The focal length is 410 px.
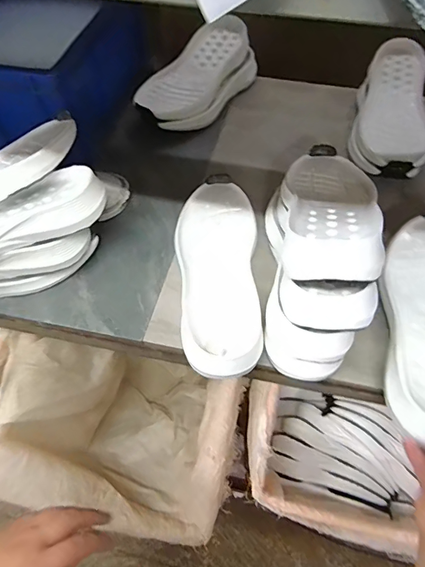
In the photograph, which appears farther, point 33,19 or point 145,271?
point 33,19

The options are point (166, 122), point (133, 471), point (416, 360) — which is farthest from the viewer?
point (133, 471)

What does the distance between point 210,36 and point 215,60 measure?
0.052 metres

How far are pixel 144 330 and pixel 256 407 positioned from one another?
1.482 feet

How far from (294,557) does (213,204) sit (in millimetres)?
1049

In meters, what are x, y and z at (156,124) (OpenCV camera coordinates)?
(-0.092, -0.263, 0.690)

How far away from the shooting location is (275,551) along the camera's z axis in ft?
3.734

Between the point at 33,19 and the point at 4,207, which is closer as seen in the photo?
the point at 4,207

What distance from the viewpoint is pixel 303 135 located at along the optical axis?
0.731m

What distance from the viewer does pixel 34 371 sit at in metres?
0.834

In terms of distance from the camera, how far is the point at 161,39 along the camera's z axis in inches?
29.68

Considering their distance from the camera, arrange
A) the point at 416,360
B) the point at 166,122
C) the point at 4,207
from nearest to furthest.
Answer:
the point at 416,360, the point at 4,207, the point at 166,122

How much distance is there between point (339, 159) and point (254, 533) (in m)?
1.062

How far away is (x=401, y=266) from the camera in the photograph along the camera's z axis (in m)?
0.499

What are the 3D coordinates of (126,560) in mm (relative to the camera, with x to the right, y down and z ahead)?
(-236, 764, 1134)

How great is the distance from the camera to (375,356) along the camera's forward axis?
0.463m

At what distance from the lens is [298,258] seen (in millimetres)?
356

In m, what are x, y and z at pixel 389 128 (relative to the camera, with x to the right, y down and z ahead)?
(0.280, -0.246, 0.653)

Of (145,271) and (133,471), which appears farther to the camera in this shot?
(133,471)

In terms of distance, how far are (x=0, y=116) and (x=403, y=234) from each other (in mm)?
579

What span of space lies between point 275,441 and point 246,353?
71.6 cm

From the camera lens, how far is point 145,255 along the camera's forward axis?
559mm

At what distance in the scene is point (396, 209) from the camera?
610 millimetres
